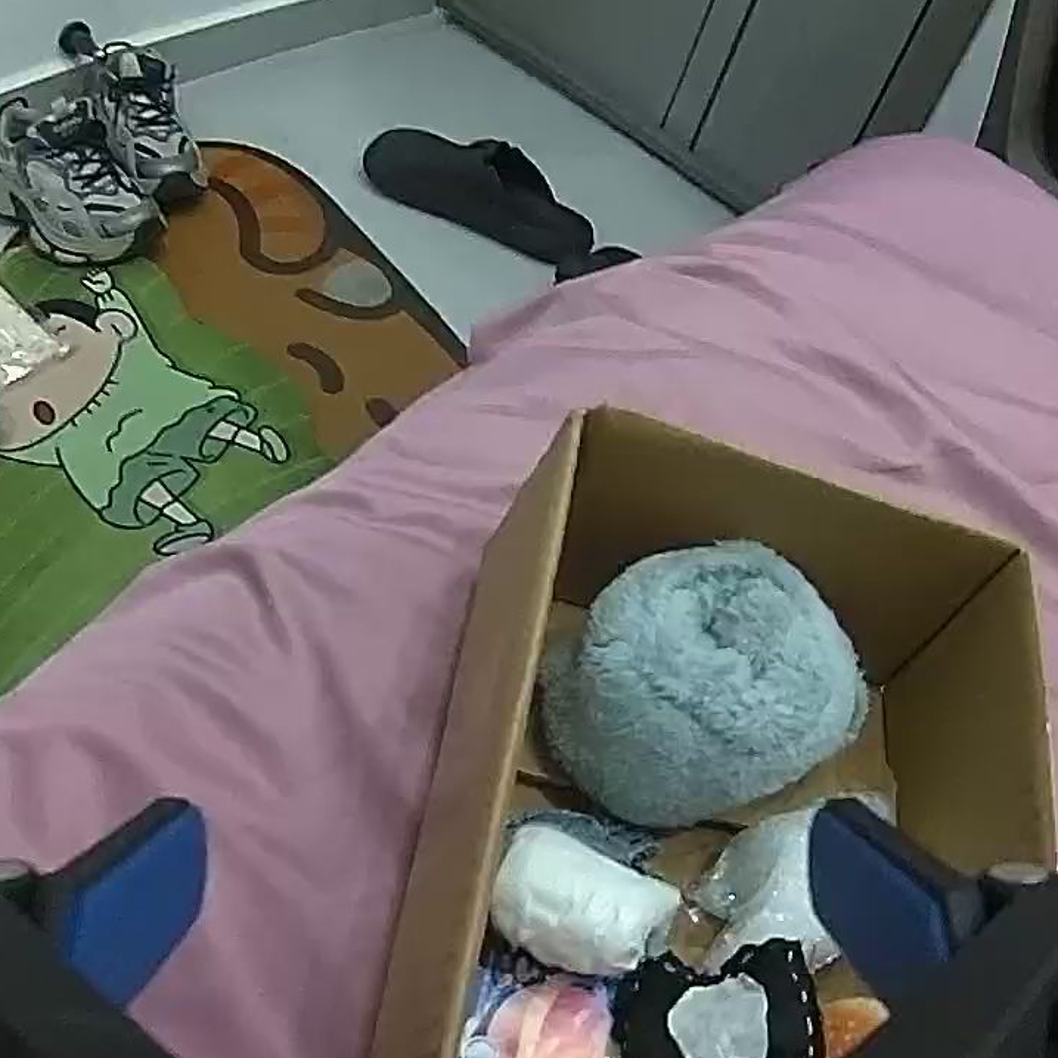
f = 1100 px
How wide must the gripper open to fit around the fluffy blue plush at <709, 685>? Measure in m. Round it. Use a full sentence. The breadth of the fluffy blue plush at <709, 685> is about 0.09 metres.
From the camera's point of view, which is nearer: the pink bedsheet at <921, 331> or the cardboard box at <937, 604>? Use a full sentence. Comparing the pink bedsheet with the cardboard box at <937, 604>, the nearer to the camera is the cardboard box.
